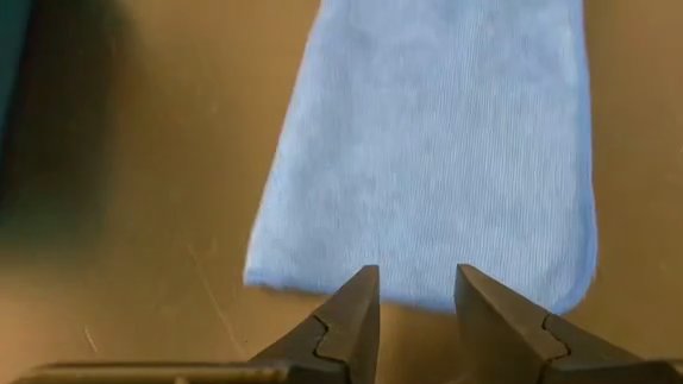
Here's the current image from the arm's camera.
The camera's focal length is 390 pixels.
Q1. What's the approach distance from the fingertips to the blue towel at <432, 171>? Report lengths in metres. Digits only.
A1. 0.077

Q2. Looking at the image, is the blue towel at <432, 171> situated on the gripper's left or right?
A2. right

